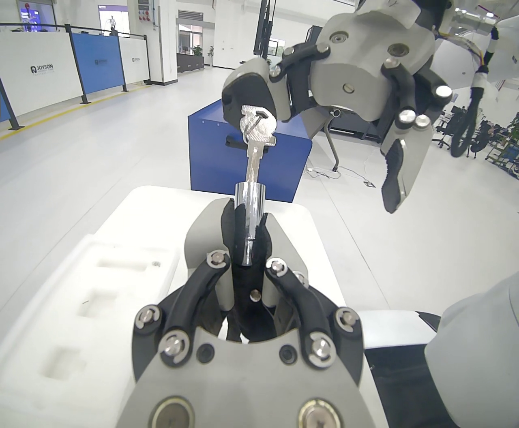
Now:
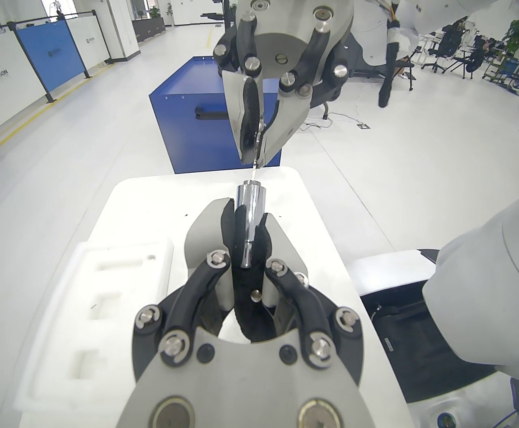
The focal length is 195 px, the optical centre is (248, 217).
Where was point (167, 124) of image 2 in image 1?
[197, 145]
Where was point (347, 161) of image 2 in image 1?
[351, 213]
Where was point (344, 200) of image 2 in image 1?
[344, 249]
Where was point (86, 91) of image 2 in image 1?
[120, 102]
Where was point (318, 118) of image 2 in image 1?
[328, 169]
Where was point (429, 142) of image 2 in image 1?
[431, 210]
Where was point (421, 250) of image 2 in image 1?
[419, 313]
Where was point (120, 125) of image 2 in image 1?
[144, 138]
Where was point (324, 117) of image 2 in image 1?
[334, 169]
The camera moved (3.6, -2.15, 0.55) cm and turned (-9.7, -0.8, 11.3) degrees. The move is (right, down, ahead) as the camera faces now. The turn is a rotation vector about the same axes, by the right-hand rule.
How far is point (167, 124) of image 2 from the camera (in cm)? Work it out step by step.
In image 1: (197, 145)
Lens distortion: small
Corrected for the turn = (197, 145) rotated by (9.7, 0.8, -11.3) degrees = (179, 118)
Parallax in x = 179 - 167 = 12 px
Pixels from centre = 179 - 248 = -69 px
Depth = (focal length * move right - pixels from centre * move ahead) / parallax = (195 * 3.6 - (-69) * 0.55) / 12 = (702 - (-37.95)) / 12 = 739.95 / 12 = 61.7 cm
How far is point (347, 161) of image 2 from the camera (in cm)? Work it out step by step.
In image 1: (351, 213)
Lens distortion: small
Corrected for the turn = (351, 213) rotated by (9.7, 0.8, -11.3) degrees = (351, 158)
Parallax in x = 351 - 347 = 4 px, too small to triangulate
Depth ≈ 175.5 cm
